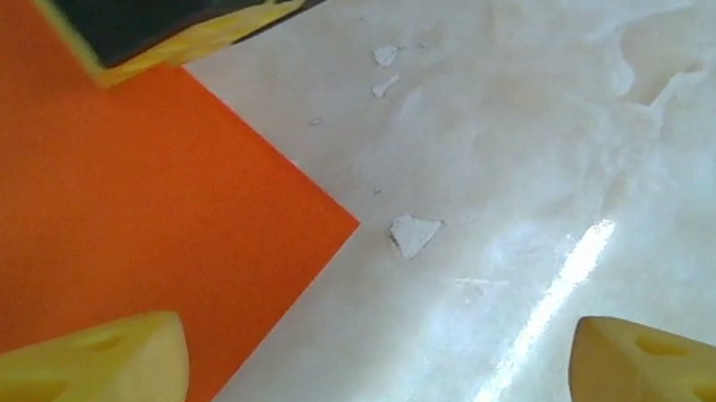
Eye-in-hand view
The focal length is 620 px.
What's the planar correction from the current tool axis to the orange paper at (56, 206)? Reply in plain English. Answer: It's 0.090 m left and 0.024 m down in the gripper's frame.
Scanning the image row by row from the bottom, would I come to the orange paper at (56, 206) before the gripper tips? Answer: No.
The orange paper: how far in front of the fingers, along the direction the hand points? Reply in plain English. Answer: I'd say 0.073 m.
